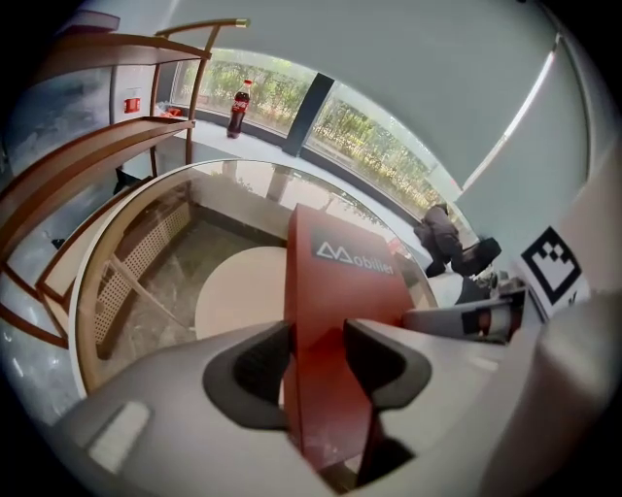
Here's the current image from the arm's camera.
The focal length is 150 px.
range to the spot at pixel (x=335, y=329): 4.0 inches
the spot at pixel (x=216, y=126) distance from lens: 19.5 inches
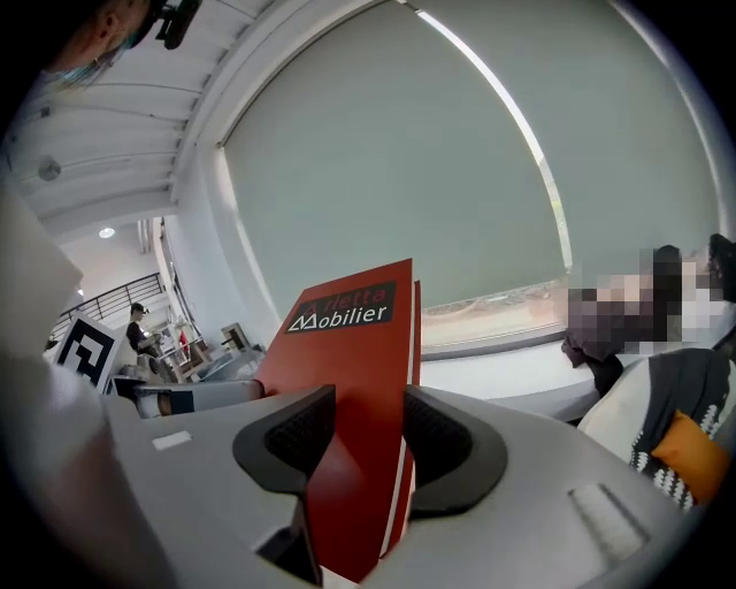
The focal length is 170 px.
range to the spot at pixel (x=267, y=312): 48.7 inches
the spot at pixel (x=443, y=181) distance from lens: 22.0 inches
